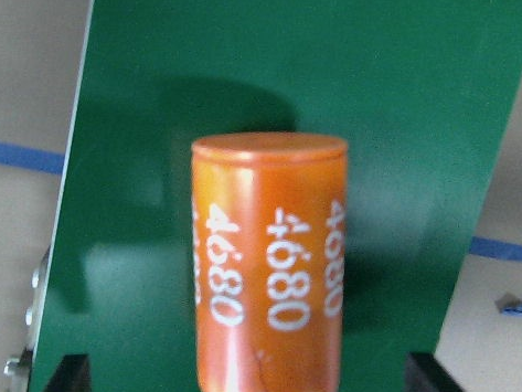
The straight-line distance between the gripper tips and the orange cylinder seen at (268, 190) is 5.9 centimeters.
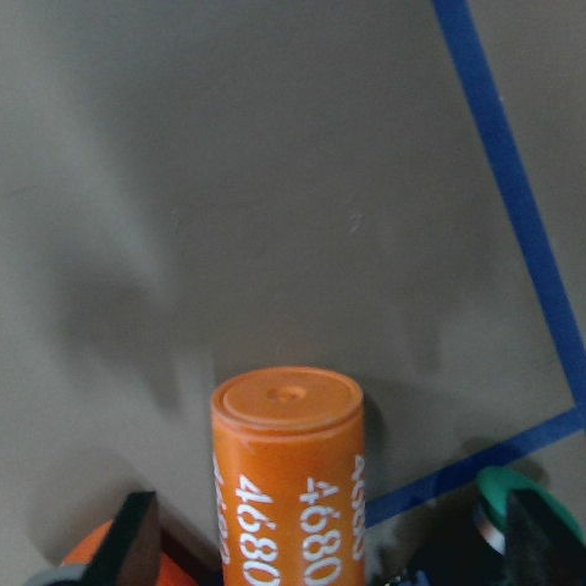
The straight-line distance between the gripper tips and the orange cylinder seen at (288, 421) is 2.7 centimeters.
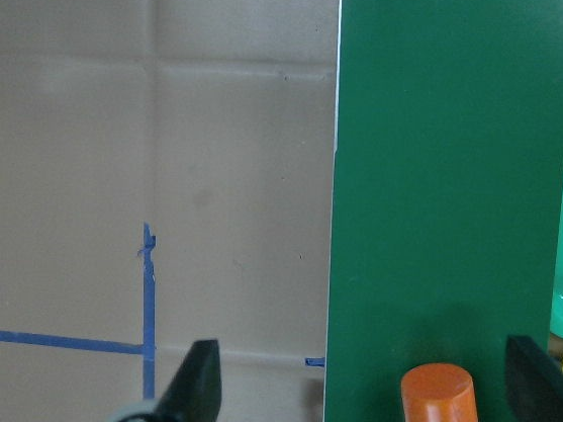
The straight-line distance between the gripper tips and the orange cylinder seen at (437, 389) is 15.9 centimeters.
